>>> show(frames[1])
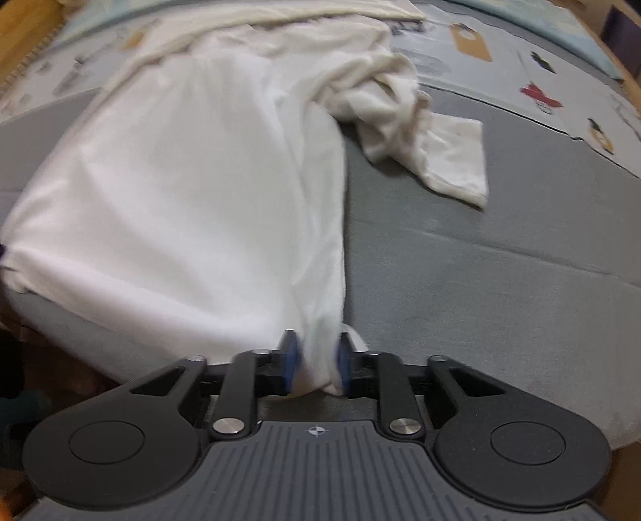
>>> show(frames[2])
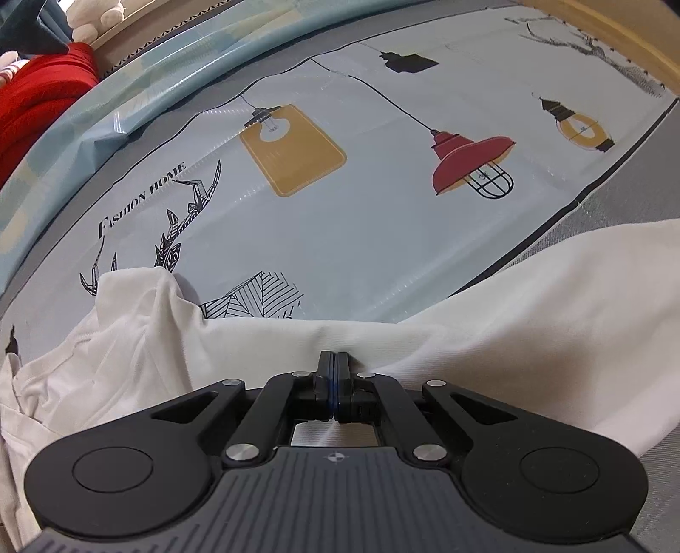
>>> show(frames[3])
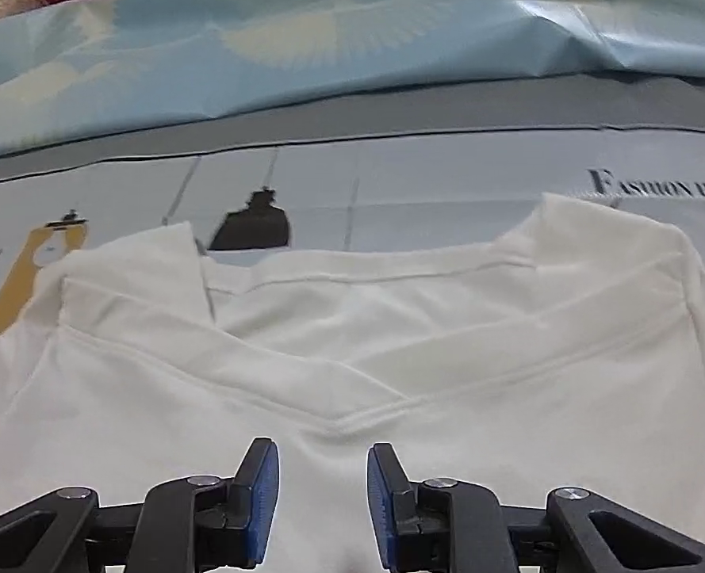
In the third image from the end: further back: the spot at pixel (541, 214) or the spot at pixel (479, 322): the spot at pixel (541, 214)
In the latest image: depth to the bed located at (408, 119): 45.6 centimeters
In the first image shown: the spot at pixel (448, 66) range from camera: 28.6 centimeters
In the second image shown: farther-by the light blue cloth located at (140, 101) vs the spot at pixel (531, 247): 18.3 centimeters
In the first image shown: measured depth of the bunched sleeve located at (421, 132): 23.8 centimeters
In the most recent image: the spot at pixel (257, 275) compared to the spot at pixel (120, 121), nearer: the spot at pixel (257, 275)
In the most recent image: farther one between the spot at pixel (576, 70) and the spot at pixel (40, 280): the spot at pixel (576, 70)
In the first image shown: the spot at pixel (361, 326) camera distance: 18.8 centimeters
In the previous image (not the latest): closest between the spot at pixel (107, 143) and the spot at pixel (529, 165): the spot at pixel (529, 165)
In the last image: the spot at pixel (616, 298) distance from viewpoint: 30.4 centimeters
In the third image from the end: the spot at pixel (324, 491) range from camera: 4.0 centimeters
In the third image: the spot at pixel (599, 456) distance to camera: 24.7 centimeters
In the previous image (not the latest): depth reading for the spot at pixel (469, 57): 24.7 centimeters
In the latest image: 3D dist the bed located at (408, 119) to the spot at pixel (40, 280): 29.7 centimeters
